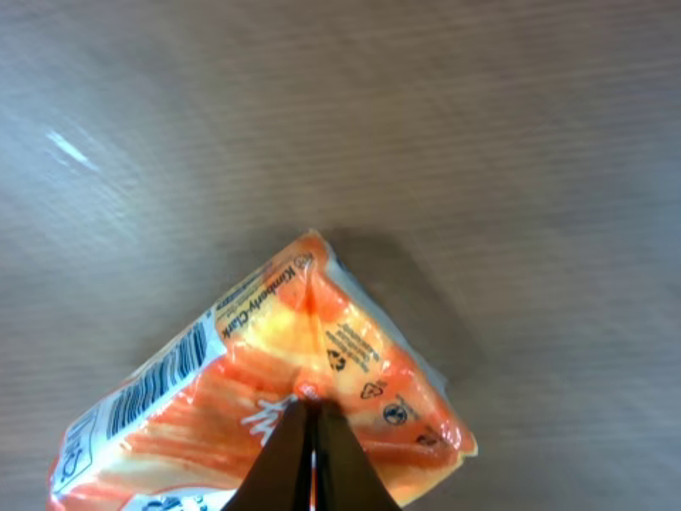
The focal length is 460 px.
Question: Which way and how far, on each of its three axes, should the hand travel to reach the packet in centimetres? Roughly is fine. Format: JSON Count right and up and forward as positive.
Answer: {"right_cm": 0, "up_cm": 2, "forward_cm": 0}

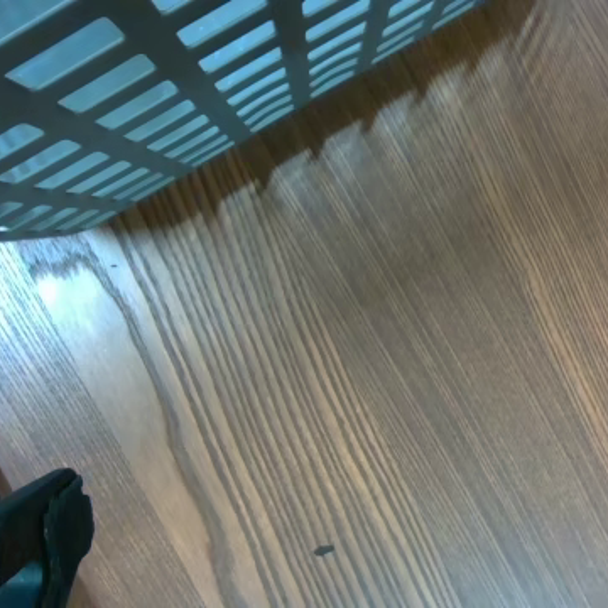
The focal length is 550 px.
Question: Which way and how far, on each of its three axes, should the hand travel to reach the light grey slatted basket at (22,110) in centimetres? Roughly is fine. Format: JSON Use signs: + is right and up and forward.
Answer: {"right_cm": -9, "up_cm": 6, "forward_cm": 7}

